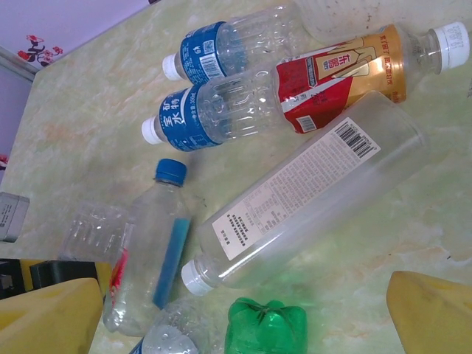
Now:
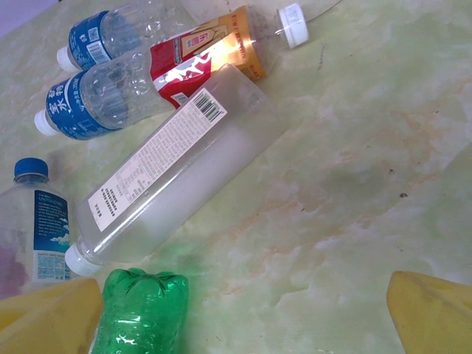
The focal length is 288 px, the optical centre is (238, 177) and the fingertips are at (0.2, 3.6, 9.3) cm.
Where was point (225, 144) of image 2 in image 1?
[371, 181]
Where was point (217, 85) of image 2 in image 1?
[367, 116]
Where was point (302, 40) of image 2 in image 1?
[457, 65]
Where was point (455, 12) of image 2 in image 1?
out of view
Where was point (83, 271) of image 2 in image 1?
[198, 290]
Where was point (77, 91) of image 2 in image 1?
[194, 106]
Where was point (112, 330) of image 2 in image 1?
out of view
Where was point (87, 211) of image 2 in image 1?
[212, 235]
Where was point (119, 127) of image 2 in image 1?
[226, 142]
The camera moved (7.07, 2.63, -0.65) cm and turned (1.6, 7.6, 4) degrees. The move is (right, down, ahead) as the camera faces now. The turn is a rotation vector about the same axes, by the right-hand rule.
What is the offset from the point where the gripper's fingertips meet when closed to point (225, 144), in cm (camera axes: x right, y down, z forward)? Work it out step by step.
In image 1: (371, 181)
Lens distortion: small
With the camera's turn undone = (371, 181) rotated by (-1.6, -7.6, -4) degrees = (327, 181)
Disparity in x = 327 - 225 = 102 px
Pixels from centre = 327 - 238 = 89 px
Depth = (focal length * move right - pixels from centre * move ahead) / disparity = (288 * 7.07 - 89 * (-0.65)) / 102 = (2036.16 - (-57.85)) / 102 = 2094.01 / 102 = 20.5 cm
Right of the camera = (x - centre x) * depth / focal length = (225 - 238) * 20.5 / 288 = -0.9 cm
Down from the camera = (y - centre y) * depth / focal length = (144 - 177) * 20.5 / 288 = -2.3 cm
Offset = (right, down, depth) - fingertips = (-0.9, -2.3, 20.5) - (0.2, 3.6, 9.3) = (-1.1, -5.9, 11.2) cm
Between the fingers? no
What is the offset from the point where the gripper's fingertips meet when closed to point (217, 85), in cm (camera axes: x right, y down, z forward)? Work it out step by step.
In image 1: (367, 116)
Lens distortion: small
With the camera's turn undone = (367, 116) rotated by (-1.6, -7.6, -4) degrees = (319, 120)
Disparity in x = 319 - 217 = 102 px
Pixels from centre = 319 - 238 = 81 px
Depth = (focal length * move right - pixels from centre * move ahead) / disparity = (288 * 7.07 - 81 * (-0.65)) / 102 = (2036.16 - (-52.65)) / 102 = 2088.81 / 102 = 20.5 cm
Right of the camera = (x - centre x) * depth / focal length = (217 - 238) * 20.5 / 288 = -1.5 cm
Down from the camera = (y - centre y) * depth / focal length = (85 - 177) * 20.5 / 288 = -6.5 cm
Offset = (right, down, depth) - fingertips = (-1.5, -6.5, 20.5) - (0.2, 3.6, 9.3) = (-1.7, -10.1, 11.2) cm
Between the fingers? no
